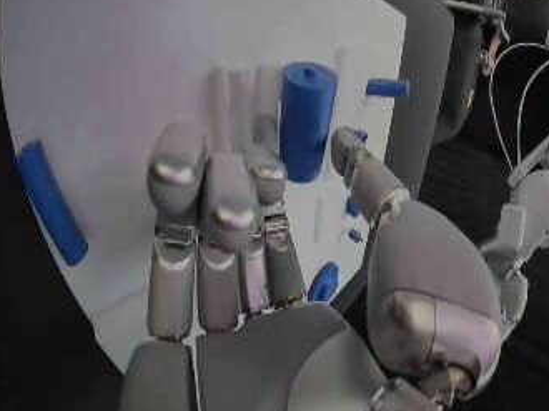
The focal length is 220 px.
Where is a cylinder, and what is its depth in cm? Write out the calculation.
Position in the image: (308, 118)
Edges: (280, 122), (331, 124)
Apparent span = sqrt((331 - 280)**2 + (124 - 122)**2) = 51 px
Actual span ~ 3.3 cm
Depth = focal length * actual span / apparent span = 220 * 3.3 / 51 = 14.2 cm
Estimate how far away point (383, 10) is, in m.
0.22
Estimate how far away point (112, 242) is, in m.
0.10
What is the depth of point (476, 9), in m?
0.85
